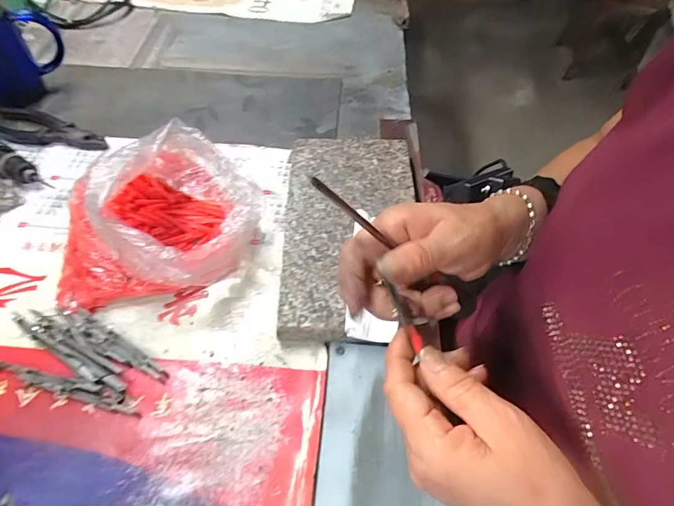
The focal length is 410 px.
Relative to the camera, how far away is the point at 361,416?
1.036 feet

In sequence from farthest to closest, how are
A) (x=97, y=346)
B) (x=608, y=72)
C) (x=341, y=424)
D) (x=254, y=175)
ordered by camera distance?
(x=608, y=72), (x=254, y=175), (x=97, y=346), (x=341, y=424)

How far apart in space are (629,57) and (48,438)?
2550 millimetres

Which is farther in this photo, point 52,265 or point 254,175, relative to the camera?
point 254,175

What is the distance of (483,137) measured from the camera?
1.93m

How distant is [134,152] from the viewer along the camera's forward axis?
363mm

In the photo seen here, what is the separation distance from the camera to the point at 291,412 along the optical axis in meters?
0.32

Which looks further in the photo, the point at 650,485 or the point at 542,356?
the point at 542,356

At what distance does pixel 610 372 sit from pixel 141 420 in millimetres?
321

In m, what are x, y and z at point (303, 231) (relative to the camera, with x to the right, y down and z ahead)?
(-0.033, -0.021, 0.402)

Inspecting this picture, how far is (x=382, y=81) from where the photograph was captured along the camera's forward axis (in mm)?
597

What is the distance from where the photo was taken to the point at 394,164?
45.8cm

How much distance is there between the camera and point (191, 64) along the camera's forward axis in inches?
24.22

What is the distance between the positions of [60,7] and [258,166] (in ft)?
1.78

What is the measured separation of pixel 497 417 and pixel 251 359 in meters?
0.21

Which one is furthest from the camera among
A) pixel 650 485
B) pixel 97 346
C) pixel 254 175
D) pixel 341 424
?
pixel 254 175

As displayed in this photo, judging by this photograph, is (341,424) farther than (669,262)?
Yes

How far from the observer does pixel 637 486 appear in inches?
7.43

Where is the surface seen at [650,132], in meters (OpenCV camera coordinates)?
(0.171, -0.066, 0.223)

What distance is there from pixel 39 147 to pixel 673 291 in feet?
2.02

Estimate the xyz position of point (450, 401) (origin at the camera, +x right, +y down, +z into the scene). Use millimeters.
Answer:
(61, 79, 221)

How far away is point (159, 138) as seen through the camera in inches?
15.06

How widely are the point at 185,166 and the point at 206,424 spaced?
0.25m
